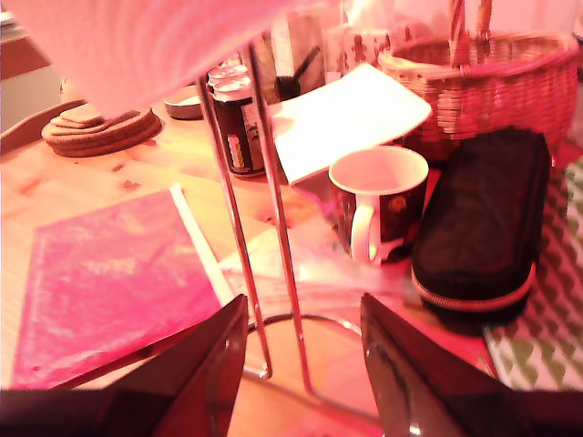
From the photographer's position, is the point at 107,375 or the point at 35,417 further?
the point at 107,375

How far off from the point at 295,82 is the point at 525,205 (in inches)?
17.25

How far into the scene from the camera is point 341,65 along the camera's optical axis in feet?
2.112

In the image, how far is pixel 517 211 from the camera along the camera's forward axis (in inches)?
11.89

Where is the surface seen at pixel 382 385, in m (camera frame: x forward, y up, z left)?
(0.108, -0.043, -0.022)

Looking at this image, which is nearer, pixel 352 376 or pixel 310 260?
pixel 352 376

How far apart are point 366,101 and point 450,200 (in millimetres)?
169

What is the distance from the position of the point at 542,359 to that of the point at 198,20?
0.866 ft

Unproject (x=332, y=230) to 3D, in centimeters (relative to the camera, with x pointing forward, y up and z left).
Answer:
(41.1, -1.0, -3.4)

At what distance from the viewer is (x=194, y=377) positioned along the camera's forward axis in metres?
0.083

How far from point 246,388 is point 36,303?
0.713 ft

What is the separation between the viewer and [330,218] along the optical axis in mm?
415

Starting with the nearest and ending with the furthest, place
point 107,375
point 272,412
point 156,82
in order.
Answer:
point 156,82 → point 272,412 → point 107,375

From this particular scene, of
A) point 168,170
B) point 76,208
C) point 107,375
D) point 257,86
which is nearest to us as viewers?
point 257,86

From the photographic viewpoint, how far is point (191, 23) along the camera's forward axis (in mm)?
92

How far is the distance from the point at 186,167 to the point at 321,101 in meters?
0.207

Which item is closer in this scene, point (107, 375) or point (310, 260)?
point (107, 375)

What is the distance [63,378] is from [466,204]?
32.6 centimetres

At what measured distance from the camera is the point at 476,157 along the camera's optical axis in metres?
0.386

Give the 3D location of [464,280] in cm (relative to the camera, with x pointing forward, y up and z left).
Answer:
(26.5, -3.9, -10.7)

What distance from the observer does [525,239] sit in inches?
11.00

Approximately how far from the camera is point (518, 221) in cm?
29.3

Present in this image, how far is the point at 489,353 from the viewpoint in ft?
0.892
